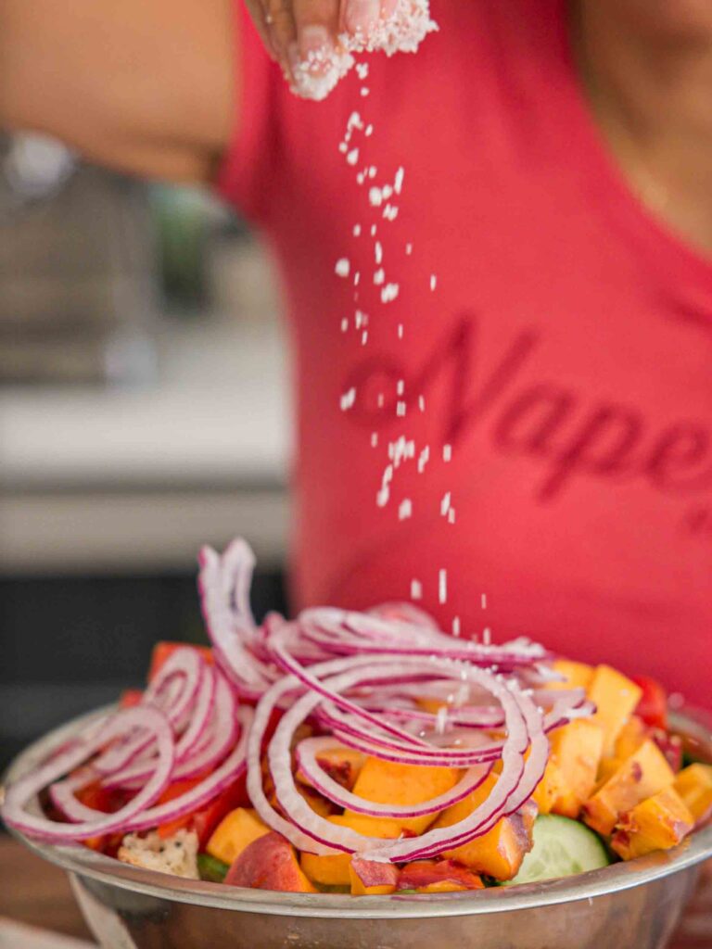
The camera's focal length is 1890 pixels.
Prompt: Which one is less deep in the scene, pixel 19,12 or the cucumber slice near 560,851?
Response: the cucumber slice near 560,851

Prompt: Depth to the red tomato piece near 170,650, please. I need it in centimeters.
Response: 64.6 cm

Prompt: what depth is pixel 188,816 at
I need it in centimeters.
Response: 57.9 cm

Prompt: What's the range from the camera to pixel 588,248 in centimeters?
Response: 80.1 cm

Prompt: Estimate the camera's range to pixel 508,600. I need it in centimeters.
Response: 82.4 cm

